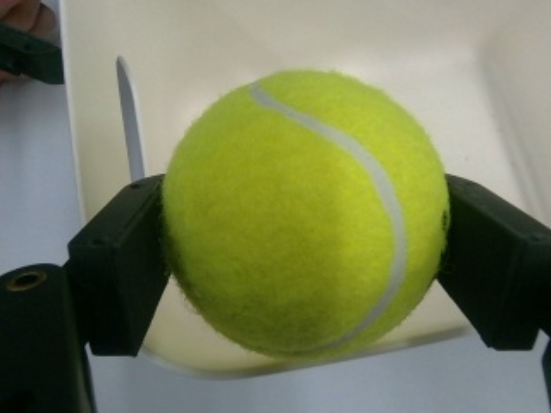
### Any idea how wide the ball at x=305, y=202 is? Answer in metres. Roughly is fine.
Width-wise, the ball at x=305, y=202 comes in at 0.06 metres.

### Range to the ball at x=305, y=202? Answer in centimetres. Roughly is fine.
Seen from the camera, the ball at x=305, y=202 lies at a depth of 7 centimetres.

